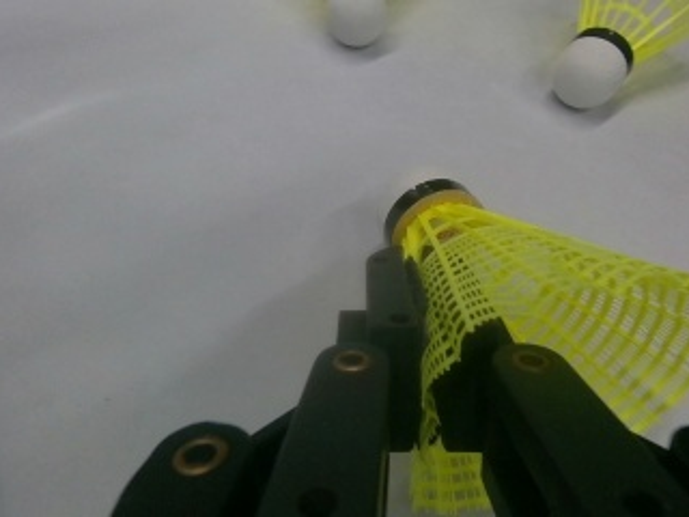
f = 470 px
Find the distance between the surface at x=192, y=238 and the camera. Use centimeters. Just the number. 14.6
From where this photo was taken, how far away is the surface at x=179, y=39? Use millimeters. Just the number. 207
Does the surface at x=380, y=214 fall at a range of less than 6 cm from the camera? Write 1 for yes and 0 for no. 0
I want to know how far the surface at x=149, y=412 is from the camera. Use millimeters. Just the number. 115
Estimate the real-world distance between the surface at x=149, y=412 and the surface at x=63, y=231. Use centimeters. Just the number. 6.7
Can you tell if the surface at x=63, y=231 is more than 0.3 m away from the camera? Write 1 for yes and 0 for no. 0
